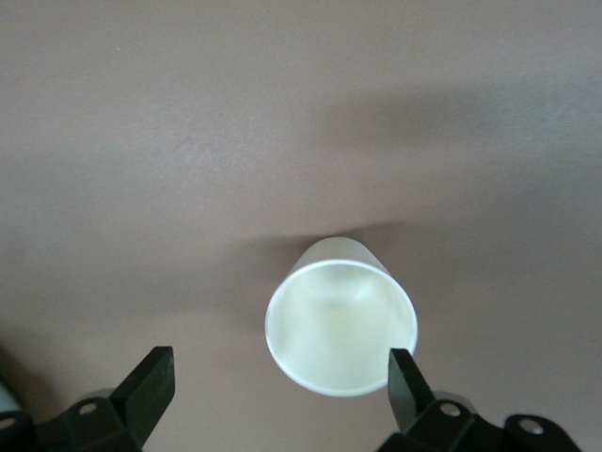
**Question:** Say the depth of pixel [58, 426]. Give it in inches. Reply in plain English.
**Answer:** Looking through the camera, pixel [58, 426] is about 4.0 inches away.

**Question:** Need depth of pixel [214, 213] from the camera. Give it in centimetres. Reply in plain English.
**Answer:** Pixel [214, 213] has a depth from the camera of 26.2 centimetres.

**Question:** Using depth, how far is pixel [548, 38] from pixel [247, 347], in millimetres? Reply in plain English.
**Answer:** The distance from pixel [548, 38] to pixel [247, 347] is 293 millimetres.

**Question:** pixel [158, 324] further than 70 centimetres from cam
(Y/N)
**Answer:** N

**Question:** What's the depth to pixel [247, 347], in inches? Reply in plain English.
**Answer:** The camera sees pixel [247, 347] at a depth of 11.3 inches.

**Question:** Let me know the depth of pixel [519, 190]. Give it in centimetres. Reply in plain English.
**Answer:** Pixel [519, 190] sits 24.5 centimetres from the camera.

